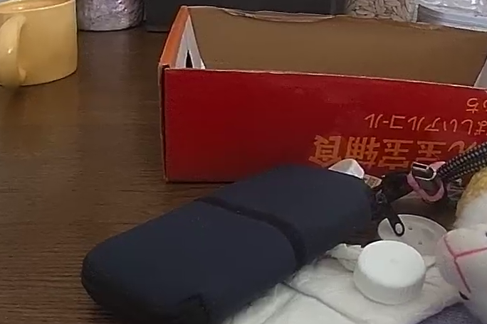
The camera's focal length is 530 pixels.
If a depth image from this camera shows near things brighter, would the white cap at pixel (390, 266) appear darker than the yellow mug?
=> No
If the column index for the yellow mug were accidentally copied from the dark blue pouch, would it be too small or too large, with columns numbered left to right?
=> Too large
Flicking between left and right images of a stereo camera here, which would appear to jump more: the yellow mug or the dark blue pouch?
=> The dark blue pouch
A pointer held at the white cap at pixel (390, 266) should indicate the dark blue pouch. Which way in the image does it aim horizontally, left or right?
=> Left
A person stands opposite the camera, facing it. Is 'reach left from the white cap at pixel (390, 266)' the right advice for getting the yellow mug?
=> No
